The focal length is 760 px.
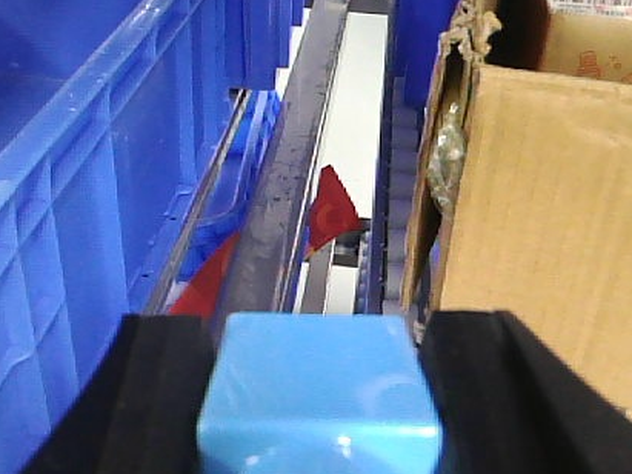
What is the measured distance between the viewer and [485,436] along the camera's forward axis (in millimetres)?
92

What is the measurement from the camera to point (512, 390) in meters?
0.099

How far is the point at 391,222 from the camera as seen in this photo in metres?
0.529

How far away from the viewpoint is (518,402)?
0.097m

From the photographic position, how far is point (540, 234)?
287 mm

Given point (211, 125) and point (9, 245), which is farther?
point (211, 125)

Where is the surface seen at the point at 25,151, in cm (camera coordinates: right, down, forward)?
(-9.6, -2.8, 25.2)

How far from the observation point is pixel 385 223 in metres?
0.530

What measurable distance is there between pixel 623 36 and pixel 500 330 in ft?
0.999

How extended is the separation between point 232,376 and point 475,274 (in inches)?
8.54

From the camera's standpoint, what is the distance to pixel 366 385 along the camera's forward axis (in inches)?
3.88

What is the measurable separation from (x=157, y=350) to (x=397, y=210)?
44.3cm

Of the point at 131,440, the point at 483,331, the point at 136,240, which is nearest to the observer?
the point at 131,440

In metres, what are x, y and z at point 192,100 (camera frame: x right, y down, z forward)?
(-0.079, -0.086, 0.480)

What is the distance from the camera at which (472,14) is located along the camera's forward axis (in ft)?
0.946

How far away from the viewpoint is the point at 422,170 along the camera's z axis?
0.306 meters

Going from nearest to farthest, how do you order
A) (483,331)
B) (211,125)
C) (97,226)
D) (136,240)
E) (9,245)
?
1. (483,331)
2. (9,245)
3. (97,226)
4. (136,240)
5. (211,125)

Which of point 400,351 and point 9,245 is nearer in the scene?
point 400,351

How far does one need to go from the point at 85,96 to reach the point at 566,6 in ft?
1.027

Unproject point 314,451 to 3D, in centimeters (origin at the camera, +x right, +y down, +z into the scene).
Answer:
(0.0, 2.4, 9.0)

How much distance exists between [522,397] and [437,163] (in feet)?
0.644

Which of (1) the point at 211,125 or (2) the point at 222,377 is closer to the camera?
(2) the point at 222,377

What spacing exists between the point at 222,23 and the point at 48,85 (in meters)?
0.174
